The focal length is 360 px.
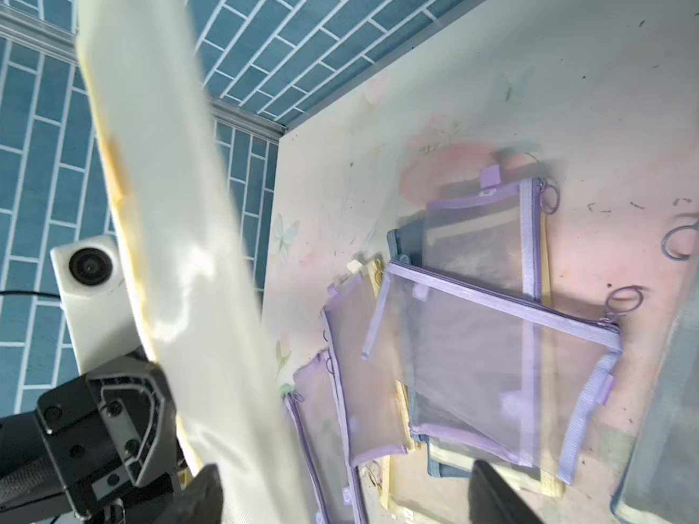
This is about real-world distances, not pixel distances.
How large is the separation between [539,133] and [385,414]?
0.322 m

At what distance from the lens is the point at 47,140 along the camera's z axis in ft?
1.820

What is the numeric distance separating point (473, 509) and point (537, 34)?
1.374 ft

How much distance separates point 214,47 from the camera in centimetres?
56.2

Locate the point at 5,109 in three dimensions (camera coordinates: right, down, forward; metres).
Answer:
(-0.524, -0.216, 0.527)

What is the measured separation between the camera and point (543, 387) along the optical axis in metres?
0.311

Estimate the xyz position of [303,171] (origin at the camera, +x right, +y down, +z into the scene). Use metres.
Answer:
(-0.089, -0.160, 0.686)

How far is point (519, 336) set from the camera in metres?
0.330

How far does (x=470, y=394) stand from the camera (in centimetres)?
35.5

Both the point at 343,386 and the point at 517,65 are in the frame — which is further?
the point at 343,386

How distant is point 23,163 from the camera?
0.538 metres

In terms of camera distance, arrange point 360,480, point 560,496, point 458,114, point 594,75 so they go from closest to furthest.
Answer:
point 560,496
point 594,75
point 458,114
point 360,480

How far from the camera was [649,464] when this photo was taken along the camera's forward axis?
0.257 meters

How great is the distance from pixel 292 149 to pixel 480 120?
16.68 inches

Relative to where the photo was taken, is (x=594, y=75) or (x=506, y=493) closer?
(x=506, y=493)

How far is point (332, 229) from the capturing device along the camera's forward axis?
583 mm

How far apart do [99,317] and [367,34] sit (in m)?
0.495

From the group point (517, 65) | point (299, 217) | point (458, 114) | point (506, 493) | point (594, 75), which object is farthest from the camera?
point (299, 217)

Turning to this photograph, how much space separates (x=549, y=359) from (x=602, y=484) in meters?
0.089

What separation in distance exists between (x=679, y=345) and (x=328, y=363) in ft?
1.261

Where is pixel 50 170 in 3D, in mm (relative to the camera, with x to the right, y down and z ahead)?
(-479, -137, 555)

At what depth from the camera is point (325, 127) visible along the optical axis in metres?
0.643

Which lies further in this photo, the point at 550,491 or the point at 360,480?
the point at 360,480
